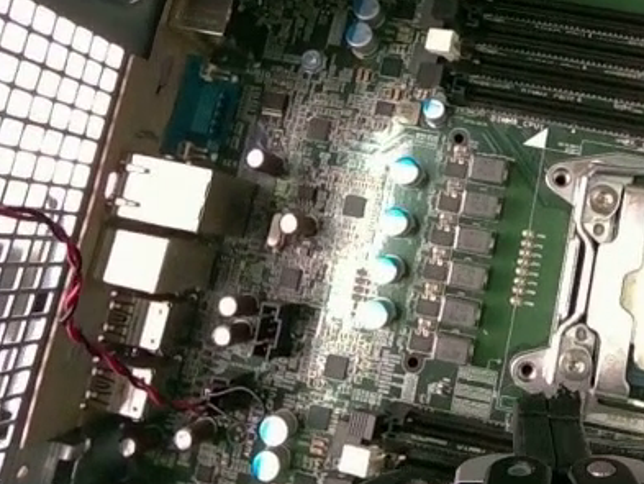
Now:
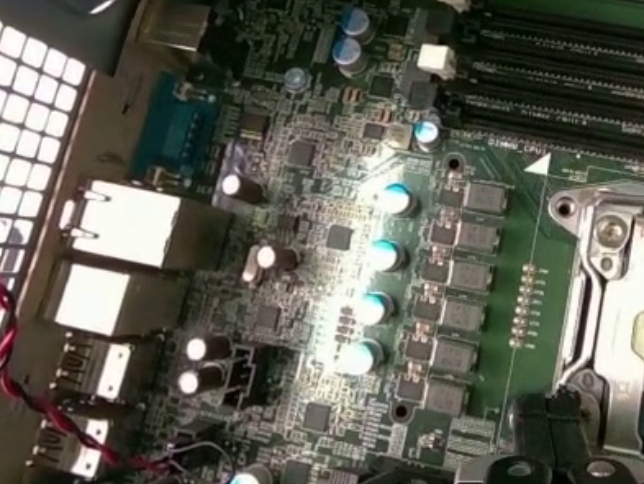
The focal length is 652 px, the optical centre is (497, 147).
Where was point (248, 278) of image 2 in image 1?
[272, 243]
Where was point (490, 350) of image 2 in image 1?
[493, 307]
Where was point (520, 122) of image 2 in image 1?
[519, 99]
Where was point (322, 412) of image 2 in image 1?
[341, 363]
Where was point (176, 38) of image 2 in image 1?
[203, 24]
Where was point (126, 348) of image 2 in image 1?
[165, 305]
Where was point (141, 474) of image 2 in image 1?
[184, 415]
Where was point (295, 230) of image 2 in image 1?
[314, 199]
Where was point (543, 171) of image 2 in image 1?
[541, 145]
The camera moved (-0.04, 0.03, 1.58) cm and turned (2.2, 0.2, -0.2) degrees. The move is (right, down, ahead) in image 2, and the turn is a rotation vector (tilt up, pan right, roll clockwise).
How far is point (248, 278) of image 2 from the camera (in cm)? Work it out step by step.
Same point in image 1: (272, 243)
Lens distortion: small
Without the rotation = (272, 243) rotated by (-2.2, -0.2, 0.2) degrees = (268, 268)
Parallax in x = 268 - 248 = 20 px
Pixels from centre = 268 - 497 = -229 px
Depth = (focal length * move right - pixels from centre * move ahead) / parallax = (652 * (-0.04) - (-229) * 1.58) / 20 = (-26.08 - (-361.82)) / 20 = 335.74 / 20 = 16.8 cm
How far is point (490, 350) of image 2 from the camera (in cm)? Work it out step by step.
Same point in image 1: (493, 307)
Lens distortion: small
Without the rotation = (493, 307) rotated by (-2.2, -0.2, 0.2) degrees = (490, 334)
Parallax in y = 334 - 350 = -16 px
Pixels from centre = 334 - 147 = 187 px
Depth = (focal length * move down - pixels from centre * move ahead) / parallax = (652 * 0.03 - 187 * 1.58) / (-16) = (19.56 - 295.46) / (-16) = -275.9 / (-16) = 17.2 cm
